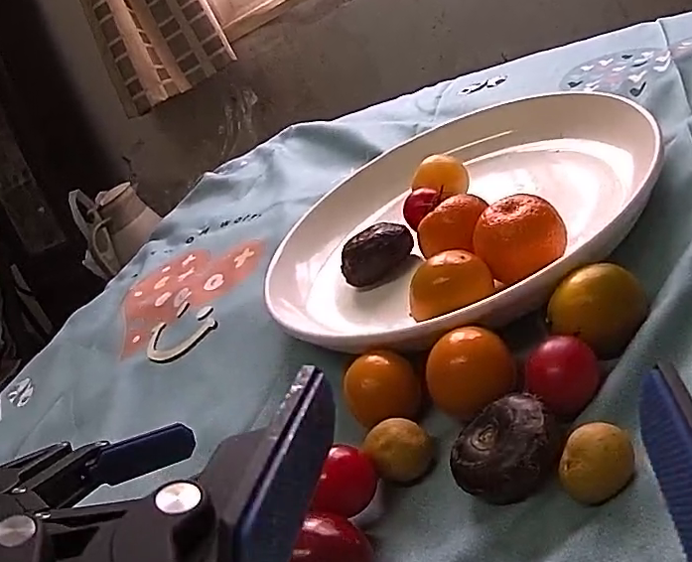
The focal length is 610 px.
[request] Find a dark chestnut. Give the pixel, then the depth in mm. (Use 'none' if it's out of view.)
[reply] (505, 448), 203 mm
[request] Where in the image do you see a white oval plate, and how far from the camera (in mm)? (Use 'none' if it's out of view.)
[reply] (600, 140), 360 mm
